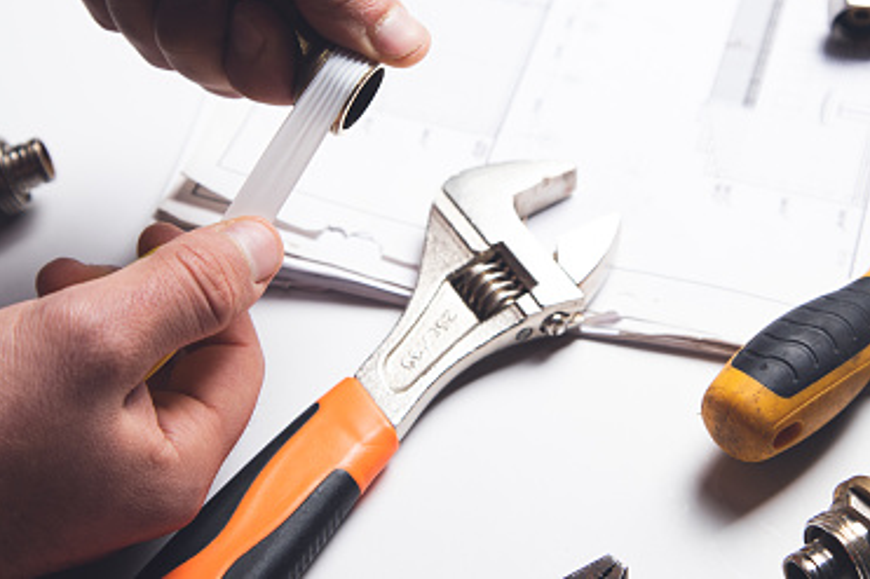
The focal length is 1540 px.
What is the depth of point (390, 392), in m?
0.470
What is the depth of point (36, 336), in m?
0.409
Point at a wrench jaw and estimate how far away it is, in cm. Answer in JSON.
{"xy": [477, 284], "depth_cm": 49.1}
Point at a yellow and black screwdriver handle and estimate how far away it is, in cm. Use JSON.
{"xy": [831, 348], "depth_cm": 44.9}
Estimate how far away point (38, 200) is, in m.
0.538
